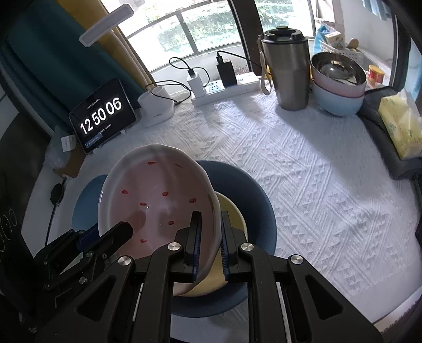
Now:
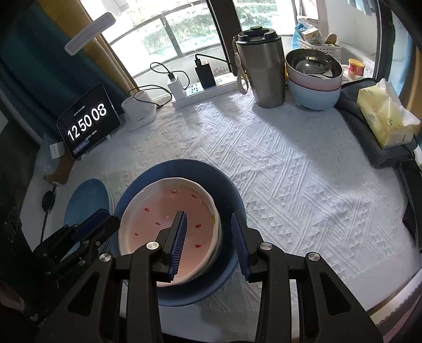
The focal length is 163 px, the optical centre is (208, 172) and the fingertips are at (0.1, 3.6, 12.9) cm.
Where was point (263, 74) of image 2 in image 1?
[288, 76]
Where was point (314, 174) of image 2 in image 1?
[337, 183]
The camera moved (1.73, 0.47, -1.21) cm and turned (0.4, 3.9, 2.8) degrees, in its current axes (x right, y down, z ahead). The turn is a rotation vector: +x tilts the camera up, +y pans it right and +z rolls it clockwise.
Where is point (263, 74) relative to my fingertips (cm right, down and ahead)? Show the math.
Match in image 1: (288, 76)
Lens distortion: too large to triangulate
Depth by eye ≈ 25.0 cm
Right of the camera ≈ 10.2 cm
Down from the camera ≈ -18.2 cm
From the fingertips = (right, down, depth) − fingertips = (10.2, -18.2, 25.0) − (0.1, 3.6, 12.9) = (10.1, -21.8, 12.1) cm
Would the fingertips close on that exact spot? no
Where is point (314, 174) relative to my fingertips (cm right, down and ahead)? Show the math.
Match in image 1: (337, 183)
Lens distortion: too large to triangulate
Depth by eye ≈ 20.9 cm
Right of the camera ≈ 16.1 cm
Down from the camera ≈ 0.4 cm
From the fingertips = (right, down, depth) − fingertips = (16.1, 0.4, 20.9) − (0.1, 3.6, 12.9) = (16.0, -3.2, 8.0) cm
Would the fingertips close on that exact spot? no
